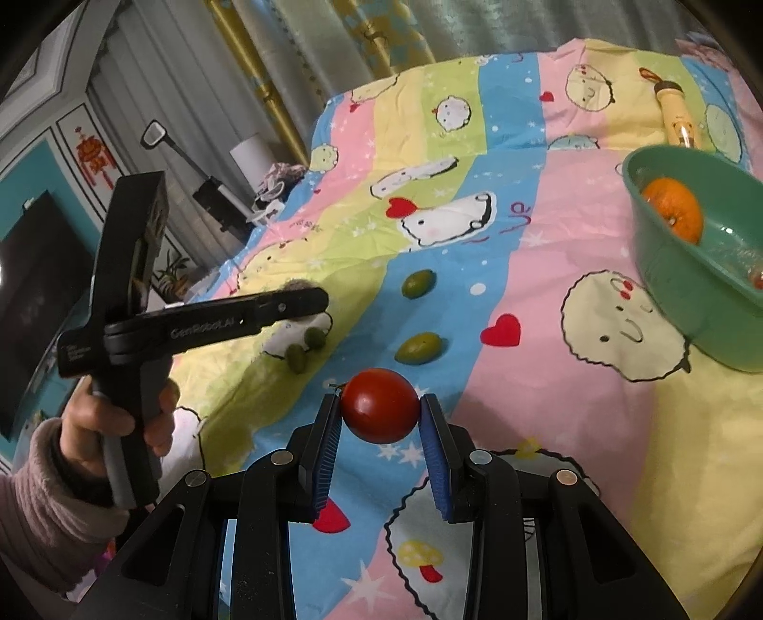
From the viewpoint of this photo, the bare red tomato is 11 cm away.
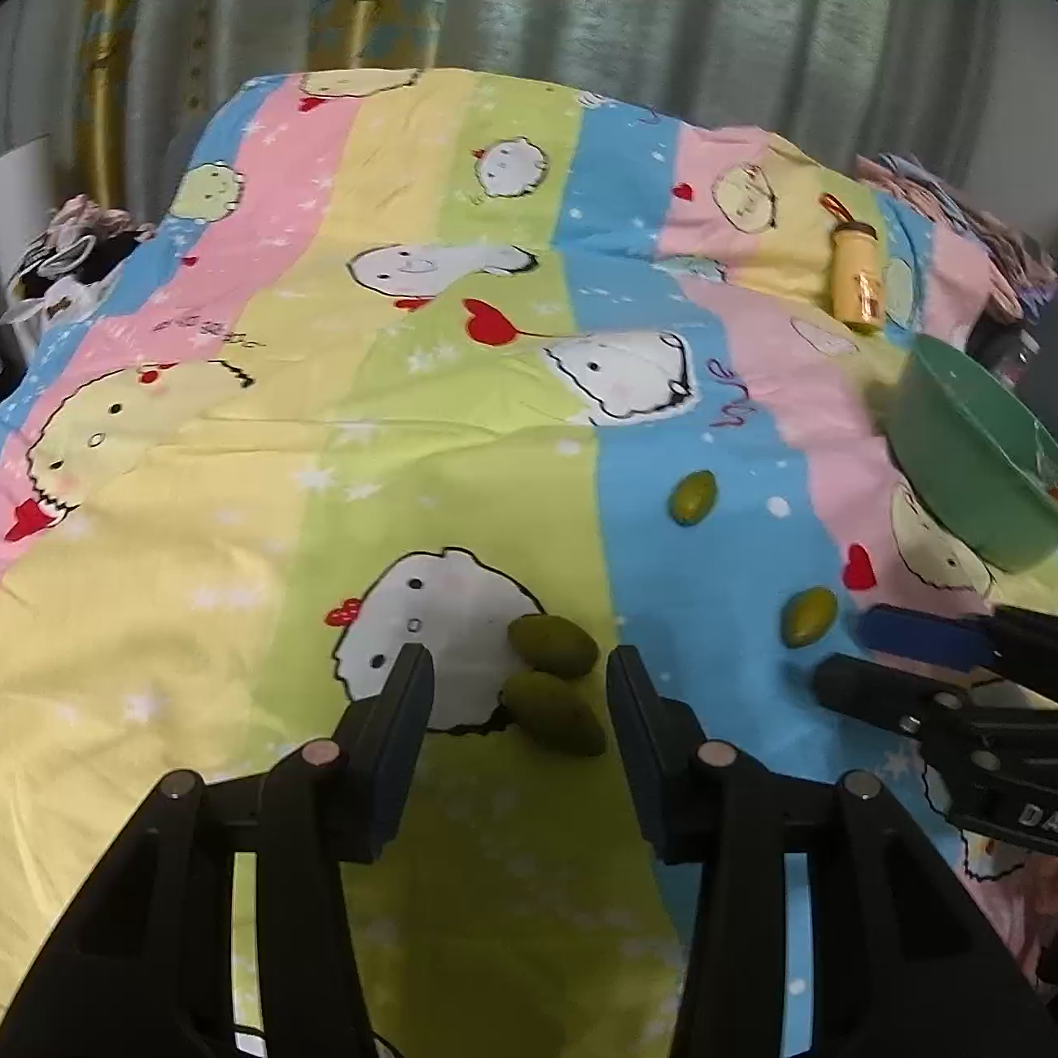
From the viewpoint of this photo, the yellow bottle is 45 cm away.
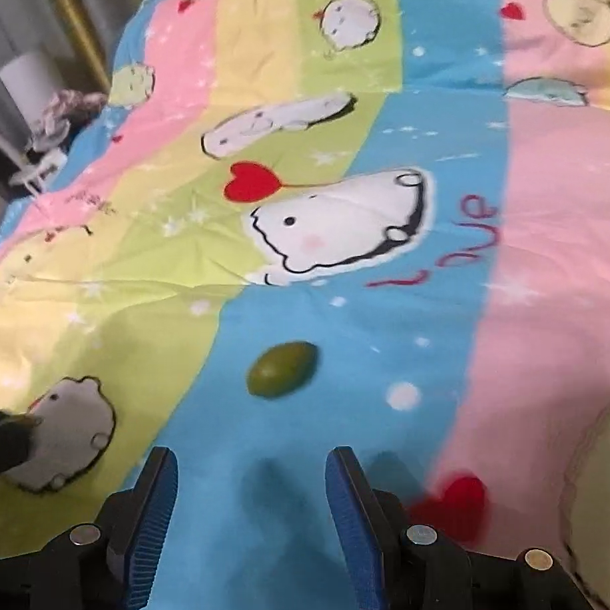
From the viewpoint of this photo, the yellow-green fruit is 17 cm away.
